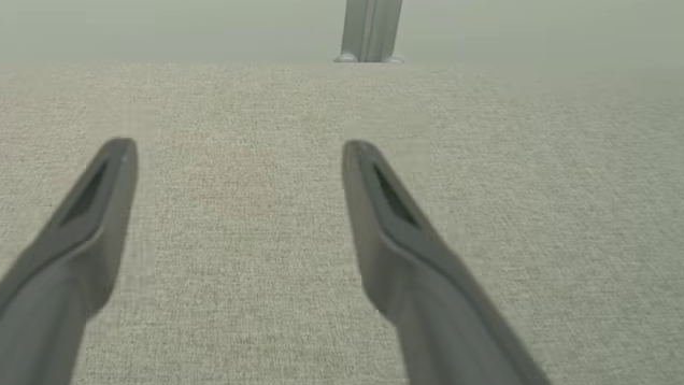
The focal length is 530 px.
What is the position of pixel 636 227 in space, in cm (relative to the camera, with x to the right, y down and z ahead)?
(15.6, 1.7, 32.5)

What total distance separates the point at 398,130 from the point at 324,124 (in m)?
0.050

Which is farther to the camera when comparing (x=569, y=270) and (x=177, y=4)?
(x=177, y=4)

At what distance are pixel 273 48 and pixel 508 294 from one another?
1.938 feet

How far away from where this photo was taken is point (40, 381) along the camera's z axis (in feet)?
0.201

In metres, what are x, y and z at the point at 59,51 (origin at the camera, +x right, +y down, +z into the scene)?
(-0.415, -0.209, 0.698)

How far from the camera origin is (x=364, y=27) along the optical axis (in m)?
0.781

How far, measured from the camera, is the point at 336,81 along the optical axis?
0.440 meters

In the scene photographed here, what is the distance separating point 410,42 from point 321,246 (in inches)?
23.15

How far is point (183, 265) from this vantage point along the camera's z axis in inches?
10.13

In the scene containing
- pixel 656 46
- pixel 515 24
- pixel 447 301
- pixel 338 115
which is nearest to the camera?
pixel 447 301

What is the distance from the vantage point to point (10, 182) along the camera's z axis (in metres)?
0.287

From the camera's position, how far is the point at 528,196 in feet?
1.099

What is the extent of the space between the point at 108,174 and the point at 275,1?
699 millimetres

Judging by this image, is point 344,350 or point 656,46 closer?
point 344,350

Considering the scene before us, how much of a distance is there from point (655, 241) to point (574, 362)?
0.104 metres

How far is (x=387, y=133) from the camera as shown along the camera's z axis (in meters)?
0.371

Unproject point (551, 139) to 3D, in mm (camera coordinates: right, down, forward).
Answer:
(138, -38, 389)

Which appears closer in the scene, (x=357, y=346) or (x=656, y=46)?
(x=357, y=346)

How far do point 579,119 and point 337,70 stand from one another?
0.184 m

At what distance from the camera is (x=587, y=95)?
1.506 ft

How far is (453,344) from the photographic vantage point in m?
0.075

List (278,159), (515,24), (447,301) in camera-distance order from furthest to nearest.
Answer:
(515,24) > (278,159) > (447,301)
